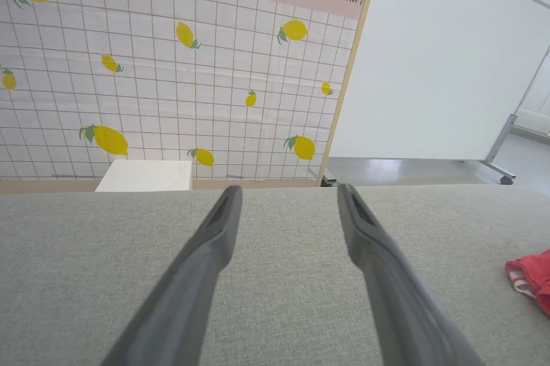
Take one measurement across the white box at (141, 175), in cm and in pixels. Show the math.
True span ≈ 22.5 cm
Edge pixels: (105, 175), (191, 175)
Span in pixels = 191 - 105 = 86 px
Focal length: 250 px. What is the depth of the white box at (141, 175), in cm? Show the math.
Depth = focal length · true span / span in pixels = 250 · 22.5 / 86 = 65.4 cm
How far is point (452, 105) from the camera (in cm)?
116.8
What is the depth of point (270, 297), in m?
0.19
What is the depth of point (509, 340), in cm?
18.6
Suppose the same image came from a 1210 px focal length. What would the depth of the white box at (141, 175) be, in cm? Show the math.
Depth = focal length · true span / span in pixels = 1210 · 22.5 / 86 = 316.6 cm
